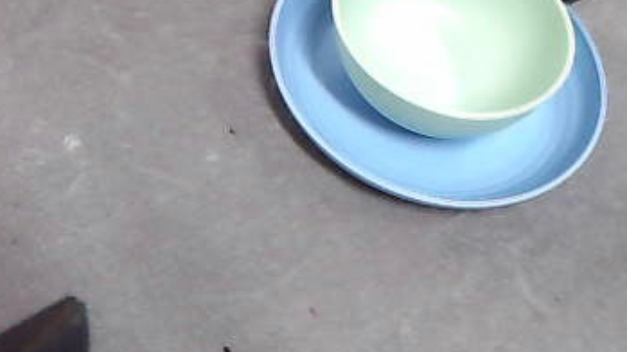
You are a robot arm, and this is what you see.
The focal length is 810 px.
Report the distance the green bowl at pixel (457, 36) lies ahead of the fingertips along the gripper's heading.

Still 40 centimetres.

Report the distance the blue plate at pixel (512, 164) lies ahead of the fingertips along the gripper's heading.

Still 32 centimetres.

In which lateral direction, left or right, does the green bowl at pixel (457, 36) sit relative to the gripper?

It's right for the green bowl at pixel (457, 36).

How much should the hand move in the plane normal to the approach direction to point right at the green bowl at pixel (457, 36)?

The gripper should go 4 centimetres to the right and 6 centimetres down.

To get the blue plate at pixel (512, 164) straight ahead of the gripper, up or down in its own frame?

It's down in the gripper's frame.

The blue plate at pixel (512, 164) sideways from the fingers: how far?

About 7 centimetres to the right.

